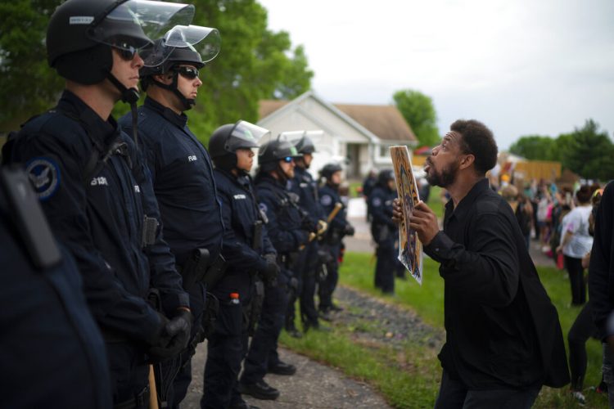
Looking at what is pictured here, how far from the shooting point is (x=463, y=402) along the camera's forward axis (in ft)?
11.0

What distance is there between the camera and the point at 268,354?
6551mm

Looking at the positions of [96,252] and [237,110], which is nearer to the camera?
[96,252]

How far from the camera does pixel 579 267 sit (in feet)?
32.9

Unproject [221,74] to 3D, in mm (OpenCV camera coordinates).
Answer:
(-3480, -5311, 24281)

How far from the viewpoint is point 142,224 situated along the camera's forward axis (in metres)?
2.75

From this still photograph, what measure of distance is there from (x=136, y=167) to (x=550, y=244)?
1589 cm

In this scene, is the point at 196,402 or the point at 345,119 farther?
the point at 345,119

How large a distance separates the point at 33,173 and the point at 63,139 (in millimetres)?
199

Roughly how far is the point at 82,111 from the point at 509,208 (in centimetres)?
225

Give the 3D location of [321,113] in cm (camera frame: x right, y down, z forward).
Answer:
(127, -806, 5272)

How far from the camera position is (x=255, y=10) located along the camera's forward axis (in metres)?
24.1

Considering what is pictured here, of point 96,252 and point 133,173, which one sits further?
point 133,173

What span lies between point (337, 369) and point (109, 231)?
4839mm

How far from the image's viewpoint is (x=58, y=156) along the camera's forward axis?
7.48 ft

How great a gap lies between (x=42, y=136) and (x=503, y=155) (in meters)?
16.3

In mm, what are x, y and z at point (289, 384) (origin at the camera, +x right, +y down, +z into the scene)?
(-188, 1928, 6375)

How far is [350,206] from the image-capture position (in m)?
34.0

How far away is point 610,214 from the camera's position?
338cm

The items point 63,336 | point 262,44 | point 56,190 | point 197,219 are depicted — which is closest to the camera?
point 63,336

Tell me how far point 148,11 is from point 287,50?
3523 centimetres

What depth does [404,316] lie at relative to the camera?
9984 millimetres

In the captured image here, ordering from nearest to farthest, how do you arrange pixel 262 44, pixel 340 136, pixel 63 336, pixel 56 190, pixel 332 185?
1. pixel 63 336
2. pixel 56 190
3. pixel 332 185
4. pixel 262 44
5. pixel 340 136
